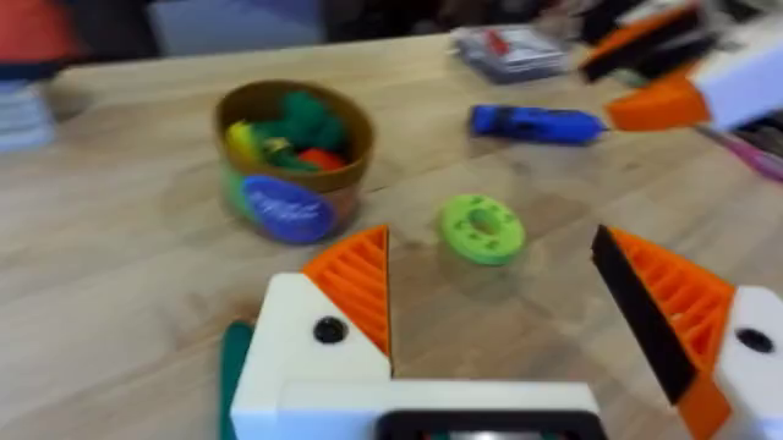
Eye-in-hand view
A grasp on the bucket requires a jaw opening of about 11.6 cm.
In camera coordinates, the bucket has a depth of 36.3 cm.
